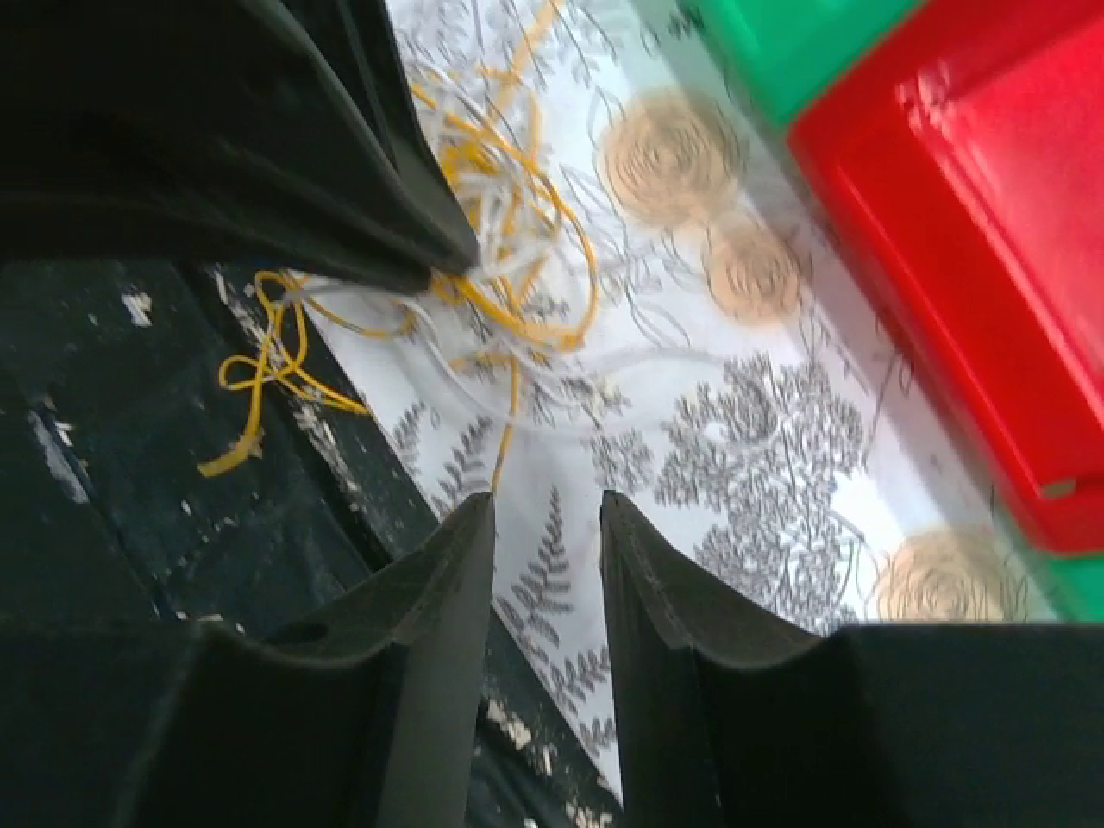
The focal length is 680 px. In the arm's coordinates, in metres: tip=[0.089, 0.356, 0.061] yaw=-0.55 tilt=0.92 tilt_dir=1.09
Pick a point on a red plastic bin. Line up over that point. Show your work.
Red plastic bin: at (953, 154)
Going straight down, the gripper lands at: (562, 496)
Offset right in the image ≈ 0.088 m
Offset up in the image ≈ 0.076 m
Image right, in the arm's axes = (cos(yaw), sin(yaw)) = (cos(-0.55), sin(-0.55)) = (0.853, -0.523)
Image up, in the arm's axes = (-sin(yaw), cos(yaw)) = (0.523, 0.853)
Move = offset right × image right + offset up × image up = 0.088 × (0.853, -0.523) + 0.076 × (0.523, 0.853) = (0.115, 0.019) m
Target = tip + move = (0.089, 0.356) + (0.115, 0.019) = (0.204, 0.375) m
Length of the move = √(0.115² + 0.019²) = 0.117 m
Lined up already (within 0.02 m)? 0.117 ≥ 0.02, so no
